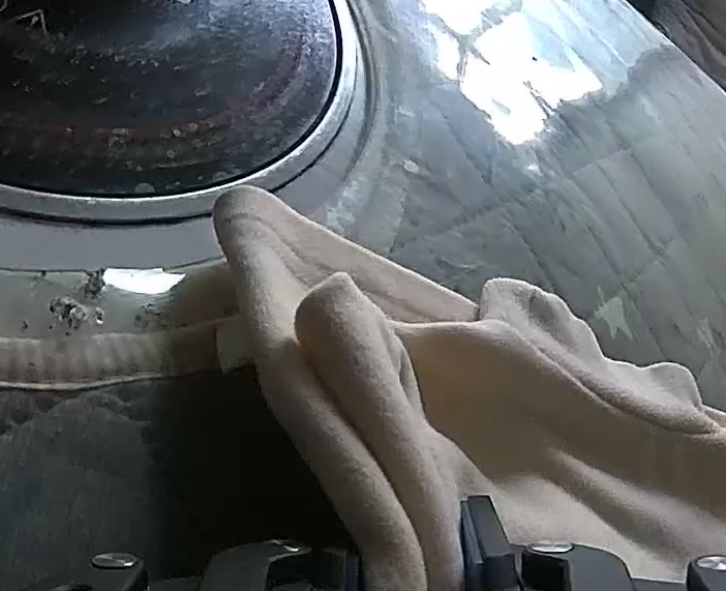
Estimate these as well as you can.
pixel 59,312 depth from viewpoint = 15.5 centimeters.
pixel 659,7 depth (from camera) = 201.5 centimeters.
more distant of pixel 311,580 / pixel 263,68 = Pixel 263,68.
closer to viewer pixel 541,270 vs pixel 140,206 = Pixel 140,206.
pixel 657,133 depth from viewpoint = 45.7 centimeters.
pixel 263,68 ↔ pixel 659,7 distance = 212.8 centimeters.
